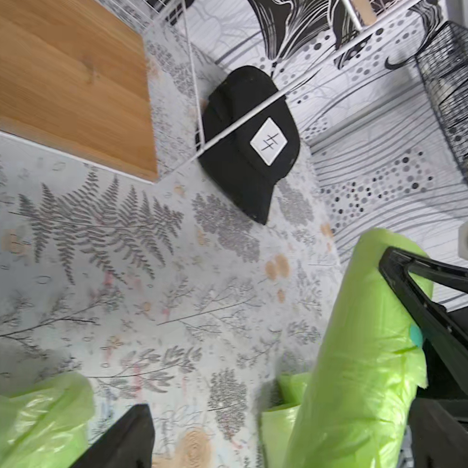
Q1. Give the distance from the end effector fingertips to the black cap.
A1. 420 mm

